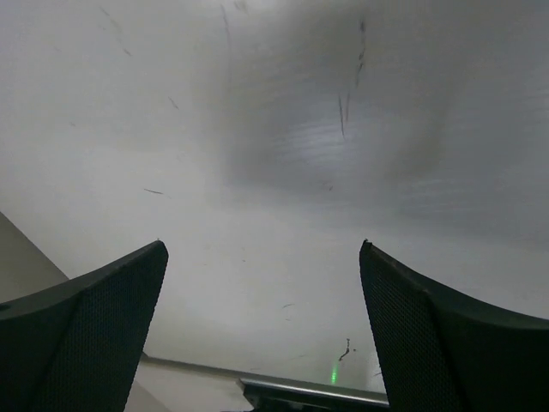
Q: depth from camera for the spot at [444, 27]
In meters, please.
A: About 0.112 meters.
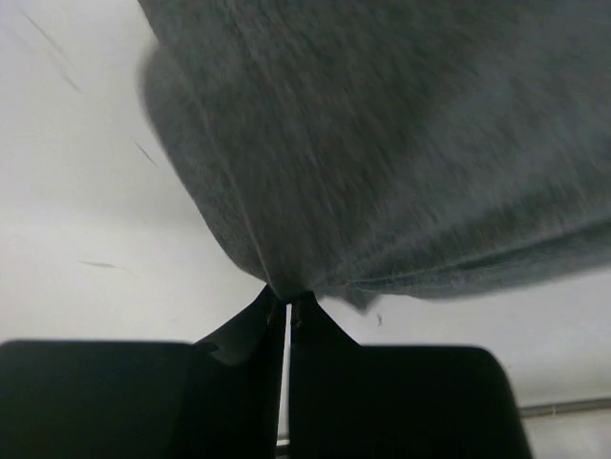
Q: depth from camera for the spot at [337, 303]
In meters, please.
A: About 0.202 meters.
